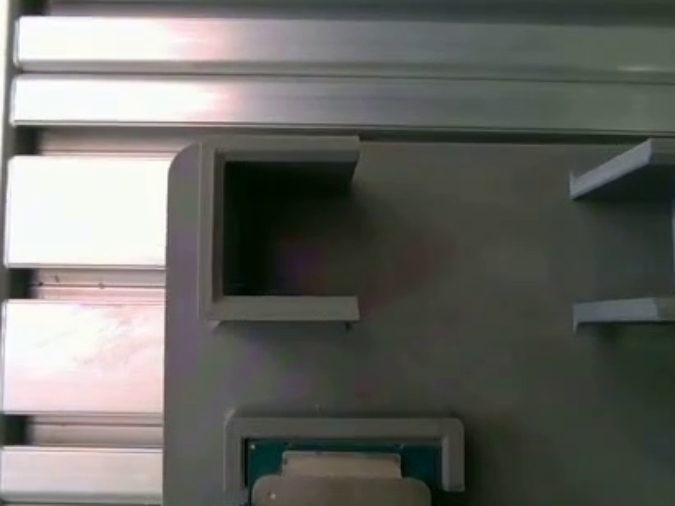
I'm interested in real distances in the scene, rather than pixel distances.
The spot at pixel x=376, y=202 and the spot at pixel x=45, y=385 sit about 10.2 cm from each other.
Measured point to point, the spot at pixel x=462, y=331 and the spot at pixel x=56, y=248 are 11.2 cm apart.
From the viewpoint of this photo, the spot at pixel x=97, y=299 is 17.7 cm away.
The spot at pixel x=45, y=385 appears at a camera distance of 17.1 cm.
